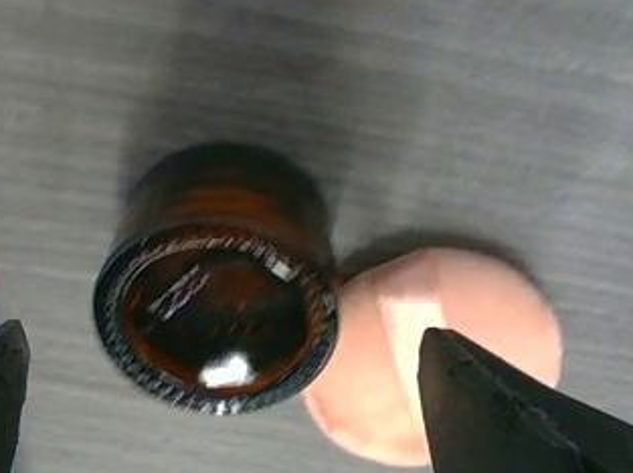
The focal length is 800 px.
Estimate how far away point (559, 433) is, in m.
0.093
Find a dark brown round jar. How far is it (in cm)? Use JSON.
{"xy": [217, 284], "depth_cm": 14.5}
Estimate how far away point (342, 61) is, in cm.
15.1
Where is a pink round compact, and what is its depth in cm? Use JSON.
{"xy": [492, 312], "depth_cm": 17.0}
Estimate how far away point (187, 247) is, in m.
0.138
